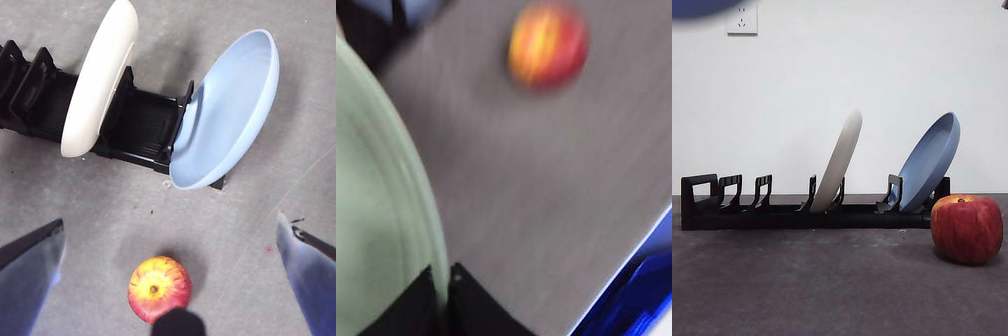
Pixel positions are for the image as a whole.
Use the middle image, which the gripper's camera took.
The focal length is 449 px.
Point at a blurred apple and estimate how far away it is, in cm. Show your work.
Pixel: (547, 45)
Endpoints: (511, 39), (585, 54)
Size in the image = √((585 - 511)² + (54 - 39)²) = 76 px
Real size ≈ 7.5 cm
Distance from the camera = focal length × real size / size in the image = 449 × 7.5 / 76 = 44.3 cm
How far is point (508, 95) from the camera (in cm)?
47.9
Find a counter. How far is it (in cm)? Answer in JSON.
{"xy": [518, 198], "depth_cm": 44.2}
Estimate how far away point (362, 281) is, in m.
0.166
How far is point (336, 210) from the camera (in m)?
0.163
